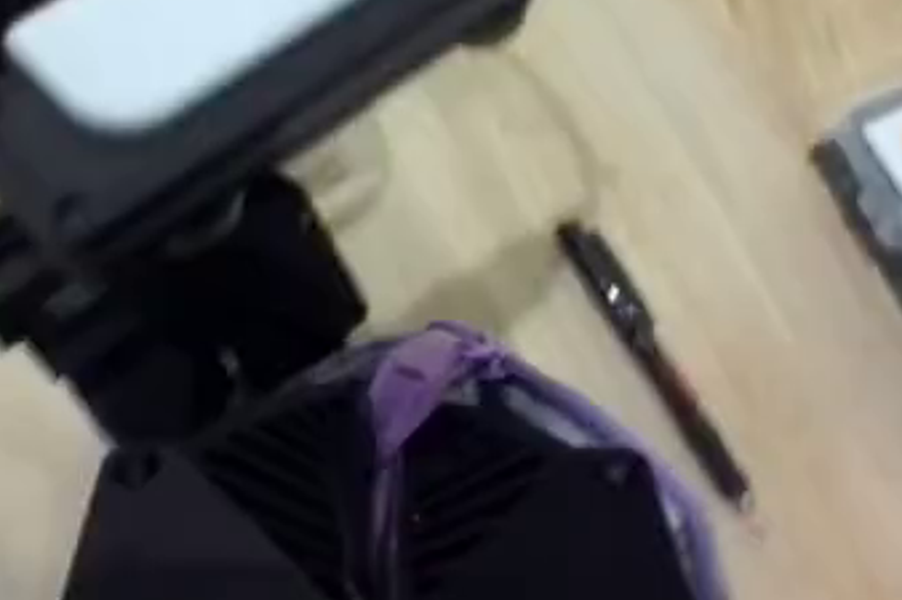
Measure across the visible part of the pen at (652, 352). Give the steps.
Physical size ≈ 13.1 cm
Edges: (569, 223), (751, 505)
Apparent size = √((751 - 569)² + (505 - 223)²) = 336 px
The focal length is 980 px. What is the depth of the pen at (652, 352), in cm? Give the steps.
Depth = focal length · physical size / apparent size = 980 · 13.1 / 336 = 38.2 cm
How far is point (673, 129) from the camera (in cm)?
42.3
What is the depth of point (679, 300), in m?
0.40
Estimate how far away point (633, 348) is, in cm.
39.5
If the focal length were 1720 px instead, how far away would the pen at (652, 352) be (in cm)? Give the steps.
Depth = focal length · physical size / apparent size = 1720 · 13.1 / 336 = 67.1 cm
